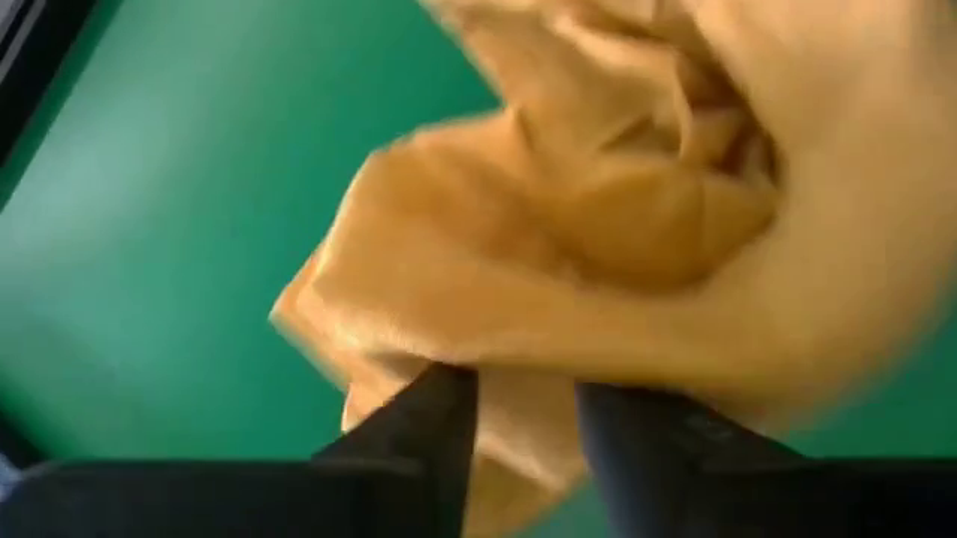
The lateral offset of the yellow towel at (x=586, y=233) from the gripper fingertips is 0.012 metres right.
Moving straight along its axis, the tool tip reaches the level of the yellow towel at (x=586, y=233) after 0.005 metres.
In the gripper frame, the yellow towel at (x=586, y=233)'s up/down displacement from the approach line is 0.028 metres up.
